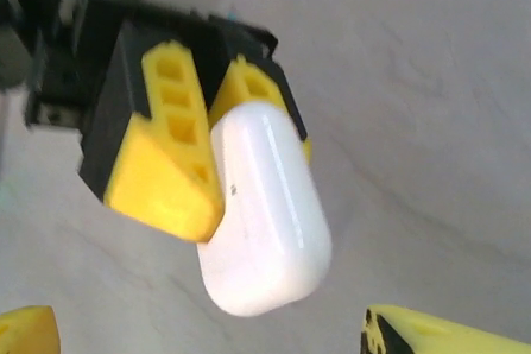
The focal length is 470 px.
fingertip-to-glossy white pebble-shaped plastic case at (264, 260) distance: 31 mm
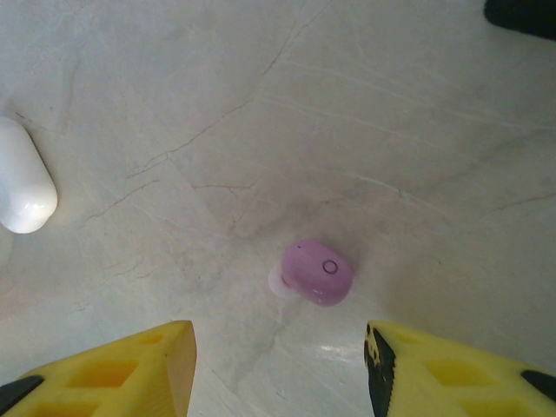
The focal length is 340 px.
fingertip-to-lilac earbud at (314, 271) distance: 21 mm
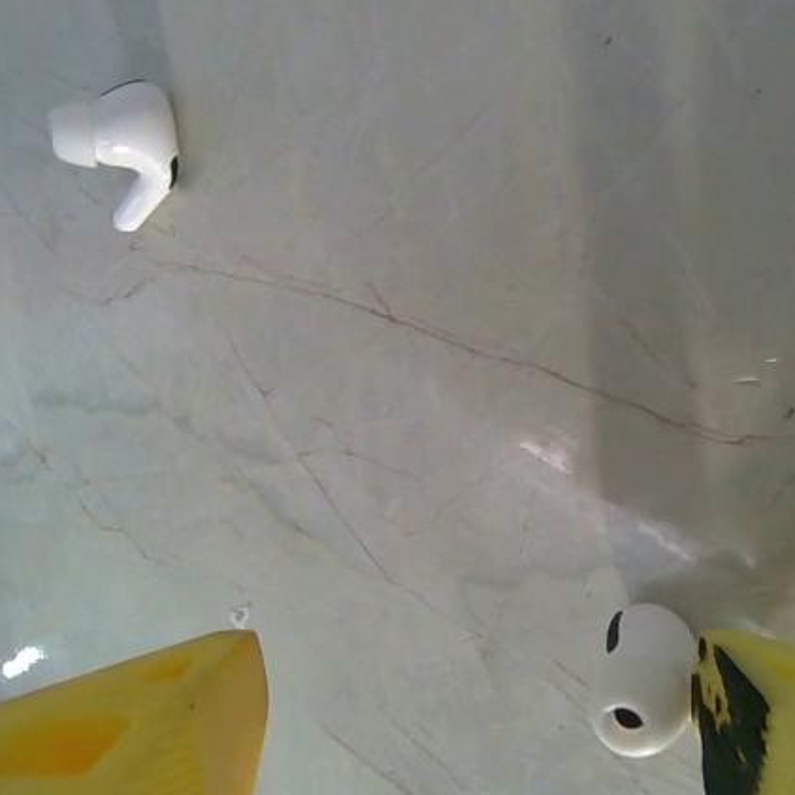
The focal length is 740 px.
fingertip-to-white earbud at (125, 129) distance: 116 mm
